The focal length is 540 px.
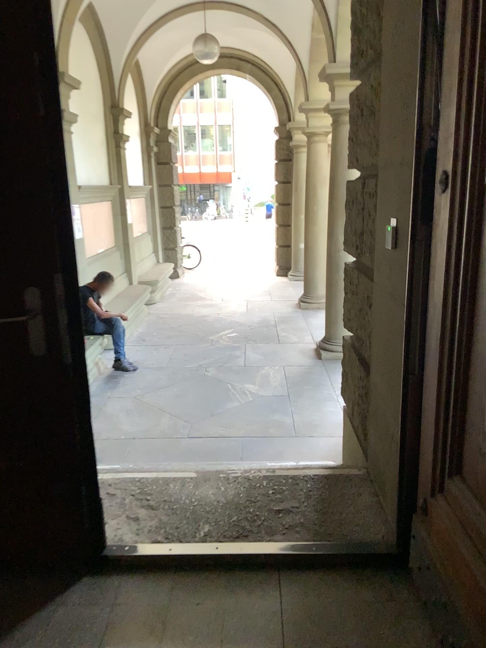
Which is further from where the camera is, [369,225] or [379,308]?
[369,225]

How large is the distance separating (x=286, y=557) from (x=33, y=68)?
1944mm

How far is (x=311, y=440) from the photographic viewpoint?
15.2ft

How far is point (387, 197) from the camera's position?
99.9 inches

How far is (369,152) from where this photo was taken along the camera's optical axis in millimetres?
2770

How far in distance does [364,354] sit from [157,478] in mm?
1310

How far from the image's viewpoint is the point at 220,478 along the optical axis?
2656mm

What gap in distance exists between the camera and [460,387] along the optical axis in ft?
5.09

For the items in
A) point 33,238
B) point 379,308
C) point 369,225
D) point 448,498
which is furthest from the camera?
point 369,225

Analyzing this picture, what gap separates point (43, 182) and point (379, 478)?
1904 mm

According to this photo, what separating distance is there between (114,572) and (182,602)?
330mm

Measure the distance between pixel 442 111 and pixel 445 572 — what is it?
4.38 feet

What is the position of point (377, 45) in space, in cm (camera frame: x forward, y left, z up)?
(260, -65, 131)

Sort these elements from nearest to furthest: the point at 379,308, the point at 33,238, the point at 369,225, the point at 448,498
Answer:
the point at 448,498, the point at 33,238, the point at 379,308, the point at 369,225

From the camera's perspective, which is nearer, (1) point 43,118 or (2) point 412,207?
(1) point 43,118

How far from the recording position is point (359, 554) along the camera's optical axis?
211 cm

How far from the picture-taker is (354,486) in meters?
2.56

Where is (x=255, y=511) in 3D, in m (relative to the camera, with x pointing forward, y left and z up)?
(2.39, -0.06, -0.86)

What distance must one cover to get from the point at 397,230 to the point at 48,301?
1.30m

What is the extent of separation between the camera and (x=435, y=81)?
163 cm

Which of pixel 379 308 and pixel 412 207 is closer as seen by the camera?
pixel 412 207

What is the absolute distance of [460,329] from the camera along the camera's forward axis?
153cm

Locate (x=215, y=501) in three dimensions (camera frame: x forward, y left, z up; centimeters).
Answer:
(245, 12, -84)
